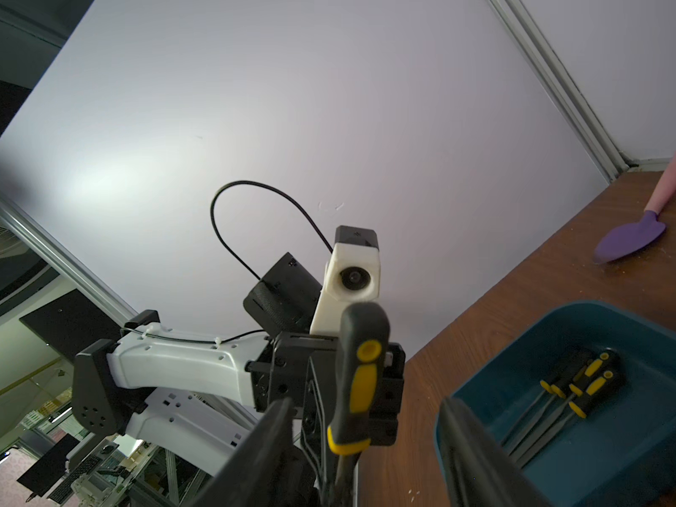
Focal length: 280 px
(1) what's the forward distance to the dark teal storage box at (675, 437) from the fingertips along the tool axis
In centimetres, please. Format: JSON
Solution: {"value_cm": 7}
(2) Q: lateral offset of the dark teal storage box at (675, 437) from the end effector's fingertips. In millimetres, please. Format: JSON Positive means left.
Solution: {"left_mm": -233}
